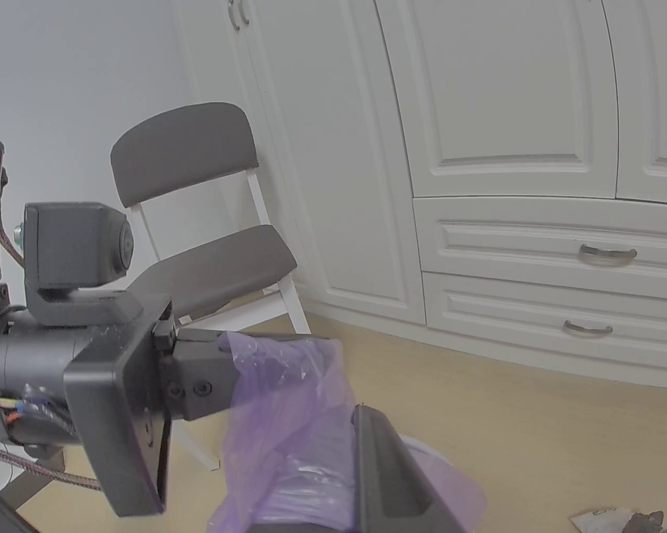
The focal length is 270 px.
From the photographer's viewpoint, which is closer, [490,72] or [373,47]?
[490,72]

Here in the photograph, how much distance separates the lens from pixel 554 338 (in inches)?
19.64

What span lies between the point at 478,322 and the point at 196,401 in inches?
26.34

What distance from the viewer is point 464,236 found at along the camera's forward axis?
53.9 cm

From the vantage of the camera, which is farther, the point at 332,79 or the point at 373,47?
the point at 332,79

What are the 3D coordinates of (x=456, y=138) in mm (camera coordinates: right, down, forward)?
(231, -244, 460)

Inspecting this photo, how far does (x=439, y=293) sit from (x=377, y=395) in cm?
30.7

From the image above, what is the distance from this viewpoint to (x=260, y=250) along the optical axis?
52.2cm

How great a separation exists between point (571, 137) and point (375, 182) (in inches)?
16.12

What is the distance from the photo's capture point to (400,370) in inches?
28.00

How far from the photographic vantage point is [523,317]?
20.96 inches

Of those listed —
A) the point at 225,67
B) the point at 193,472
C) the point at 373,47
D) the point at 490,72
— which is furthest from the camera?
the point at 225,67

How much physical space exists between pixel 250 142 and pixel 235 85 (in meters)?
0.256

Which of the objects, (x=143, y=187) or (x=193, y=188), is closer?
(x=143, y=187)

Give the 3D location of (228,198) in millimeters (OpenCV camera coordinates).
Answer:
(-423, -274, 1043)

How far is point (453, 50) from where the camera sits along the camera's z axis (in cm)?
38.0

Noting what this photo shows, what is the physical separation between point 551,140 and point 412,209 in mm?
314

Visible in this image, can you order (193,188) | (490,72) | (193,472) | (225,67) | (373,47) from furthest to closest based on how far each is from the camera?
(193,188) > (225,67) > (193,472) > (373,47) > (490,72)

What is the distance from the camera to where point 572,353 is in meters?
0.481

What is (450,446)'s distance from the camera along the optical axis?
47.7 centimetres

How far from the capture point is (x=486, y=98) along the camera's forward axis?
390 mm

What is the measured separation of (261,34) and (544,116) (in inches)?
27.58

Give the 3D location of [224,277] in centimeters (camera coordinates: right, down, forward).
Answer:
(-17.8, 1.8, 42.7)
